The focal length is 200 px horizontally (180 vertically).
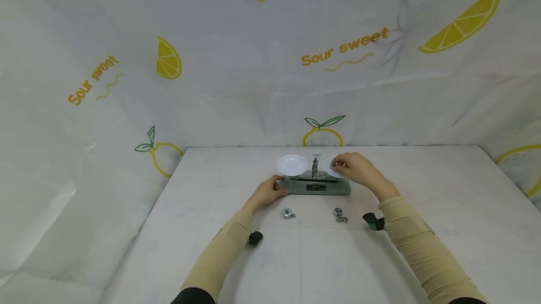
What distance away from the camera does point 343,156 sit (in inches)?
18.38

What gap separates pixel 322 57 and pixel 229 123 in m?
0.346

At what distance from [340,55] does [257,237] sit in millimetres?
498

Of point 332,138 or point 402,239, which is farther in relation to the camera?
point 332,138

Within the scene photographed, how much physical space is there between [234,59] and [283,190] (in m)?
0.399

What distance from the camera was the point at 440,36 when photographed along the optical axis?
393mm

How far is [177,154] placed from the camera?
766mm

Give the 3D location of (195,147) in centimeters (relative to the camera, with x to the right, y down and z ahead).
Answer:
(-27.8, -2.1, 79.1)

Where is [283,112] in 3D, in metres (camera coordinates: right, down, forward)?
(0.052, -0.128, 0.572)

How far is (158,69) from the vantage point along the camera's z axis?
49.7cm

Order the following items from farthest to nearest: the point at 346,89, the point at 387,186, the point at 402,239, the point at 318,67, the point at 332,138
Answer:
the point at 332,138 > the point at 346,89 > the point at 318,67 > the point at 387,186 > the point at 402,239

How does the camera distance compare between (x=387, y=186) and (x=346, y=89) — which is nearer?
(x=387, y=186)

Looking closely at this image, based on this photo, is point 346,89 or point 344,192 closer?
point 346,89

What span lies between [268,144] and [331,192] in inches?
11.56

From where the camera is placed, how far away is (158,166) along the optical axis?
0.666 meters

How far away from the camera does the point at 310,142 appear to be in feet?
2.262

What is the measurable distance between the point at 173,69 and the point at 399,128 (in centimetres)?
64.6

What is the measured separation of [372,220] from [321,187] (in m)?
0.154

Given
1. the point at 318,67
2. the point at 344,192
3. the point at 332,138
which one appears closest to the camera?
the point at 318,67

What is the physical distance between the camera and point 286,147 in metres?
0.728

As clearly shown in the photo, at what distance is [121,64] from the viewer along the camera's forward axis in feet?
1.638

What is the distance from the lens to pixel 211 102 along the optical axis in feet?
1.874

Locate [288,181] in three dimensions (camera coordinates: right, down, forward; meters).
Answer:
(0.069, 0.097, 0.589)
